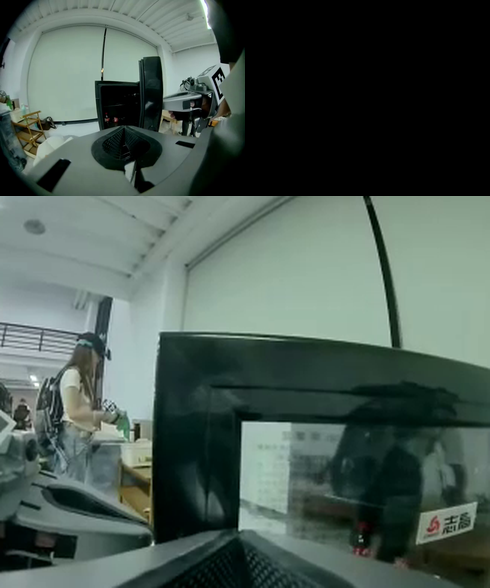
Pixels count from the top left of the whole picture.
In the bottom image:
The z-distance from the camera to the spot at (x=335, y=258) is 1072 mm.
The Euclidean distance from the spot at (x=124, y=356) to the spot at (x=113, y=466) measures 1579 mm.
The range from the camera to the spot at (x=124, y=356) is 2657 mm.
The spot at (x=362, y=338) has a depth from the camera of 961 mm.
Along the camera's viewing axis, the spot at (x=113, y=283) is 2468 mm out.
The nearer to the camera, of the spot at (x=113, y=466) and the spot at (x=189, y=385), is the spot at (x=189, y=385).
